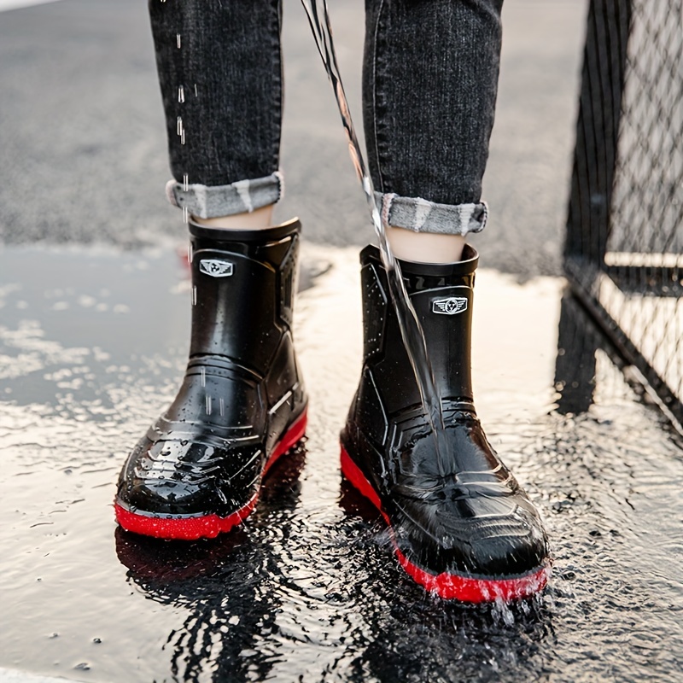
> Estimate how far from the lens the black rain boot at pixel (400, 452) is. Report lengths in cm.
125
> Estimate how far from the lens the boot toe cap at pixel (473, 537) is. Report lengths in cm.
116
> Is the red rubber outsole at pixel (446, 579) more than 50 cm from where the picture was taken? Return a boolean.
true
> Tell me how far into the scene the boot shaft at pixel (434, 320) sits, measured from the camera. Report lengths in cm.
123
